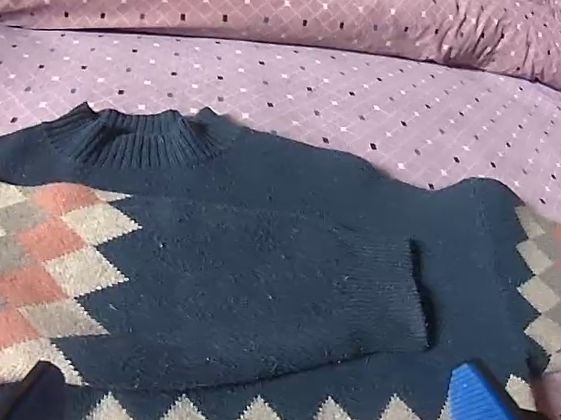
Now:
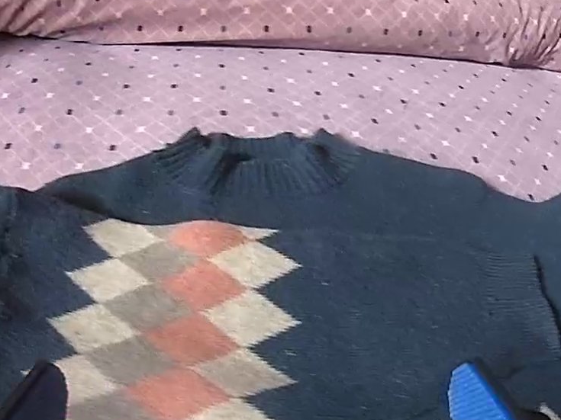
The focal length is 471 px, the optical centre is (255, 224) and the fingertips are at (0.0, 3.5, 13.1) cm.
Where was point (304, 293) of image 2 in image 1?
[139, 253]
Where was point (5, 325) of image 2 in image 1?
out of view
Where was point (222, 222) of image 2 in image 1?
[82, 185]
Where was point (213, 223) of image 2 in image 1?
[72, 186]
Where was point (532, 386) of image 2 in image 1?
[386, 375]
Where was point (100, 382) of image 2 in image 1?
out of view
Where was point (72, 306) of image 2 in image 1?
out of view
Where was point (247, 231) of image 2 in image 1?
[101, 194]
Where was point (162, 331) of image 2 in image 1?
[4, 276]
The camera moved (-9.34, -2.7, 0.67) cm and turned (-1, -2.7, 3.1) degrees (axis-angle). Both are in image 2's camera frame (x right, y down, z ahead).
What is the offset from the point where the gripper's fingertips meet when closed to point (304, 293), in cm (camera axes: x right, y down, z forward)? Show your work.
In image 1: (139, 253)
Lens distortion: small
With the camera's turn undone = (139, 253) rotated by (1, 2.7, -3.1) degrees = (164, 250)
Shift in x = 164 - 304 = -140 px
Pixels from centre = 164 - 255 = -91 px
Depth = (focal length * move right - pixels from centre * move ahead) / shift = (471 * (-9.34) - (-91) * 0.67) / (-140) = (-4399.14 - (-60.97)) / (-140) = -4338.17 / (-140) = 31.0 cm
Right of the camera = (x - centre x) * depth / focal length = (304 - 255) * 31.0 / 471 = 3.2 cm
Down from the camera = (y - centre y) * depth / focal length = (293 - 224) * 31.0 / 471 = 4.5 cm
From the fingertips = (right, down, depth) - fingertips = (3.2, 4.5, 31.0) - (0.0, 3.5, 13.1) = (3.2, 1.0, 17.9) cm
Between the fingers? no
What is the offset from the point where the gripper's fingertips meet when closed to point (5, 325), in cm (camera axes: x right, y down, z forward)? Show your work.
In image 1: out of view, so can't triangulate
Estimated depth: about 25.3 cm
Right of the camera: about -15.2 cm
Down from the camera: about 6.2 cm
From the fingertips = (right, down, depth) - fingertips = (-15.2, 6.2, 25.3) - (0.0, 3.5, 13.1) = (-15.2, 2.7, 12.2) cm
Between the fingers? no
